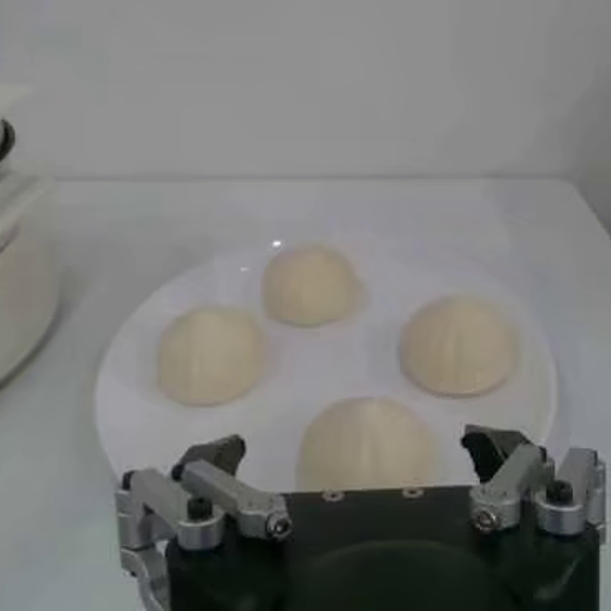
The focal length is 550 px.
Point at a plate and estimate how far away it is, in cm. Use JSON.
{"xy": [332, 361], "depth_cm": 41.5}
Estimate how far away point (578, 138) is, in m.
0.638
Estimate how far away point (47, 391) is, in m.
0.406
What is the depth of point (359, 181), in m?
0.681
